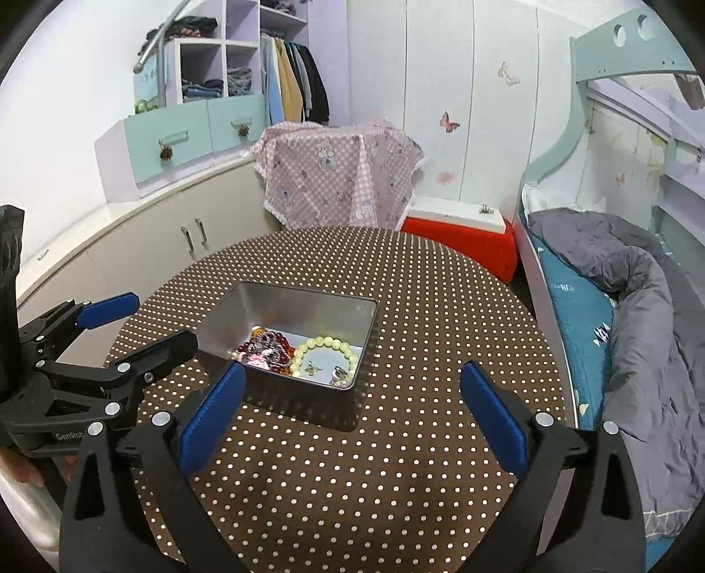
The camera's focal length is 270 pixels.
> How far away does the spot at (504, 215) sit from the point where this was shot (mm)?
1475 mm.
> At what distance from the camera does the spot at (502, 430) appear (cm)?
6.7 cm.
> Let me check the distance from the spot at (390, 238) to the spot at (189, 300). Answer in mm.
335 mm.
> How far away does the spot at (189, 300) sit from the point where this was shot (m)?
0.341 m.
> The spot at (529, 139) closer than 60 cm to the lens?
No.
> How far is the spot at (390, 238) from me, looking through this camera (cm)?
45.4 cm.
